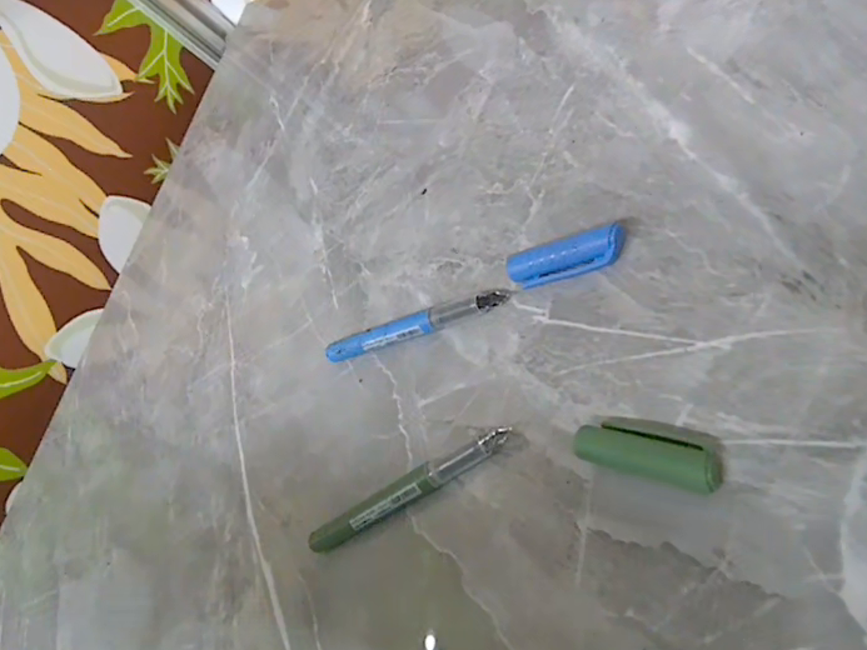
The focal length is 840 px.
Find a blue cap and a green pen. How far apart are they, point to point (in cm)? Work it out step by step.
Blue cap: at (582, 253), depth ≈ 37.5 cm
Green pen: at (432, 476), depth ≈ 38.0 cm
Offset in the image plane ≈ 11.5 cm
Depth offset = 38.0 − 37.5 = 0.5 cm
Straight-line distance = √(offset in the image plane² + depth offset²) = √(11.5² + 0.5²) = 11.5 cm
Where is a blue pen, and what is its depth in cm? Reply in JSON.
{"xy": [441, 315], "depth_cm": 42.1}
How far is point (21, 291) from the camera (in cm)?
76.3
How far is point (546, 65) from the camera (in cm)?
46.4
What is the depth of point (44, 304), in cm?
77.7
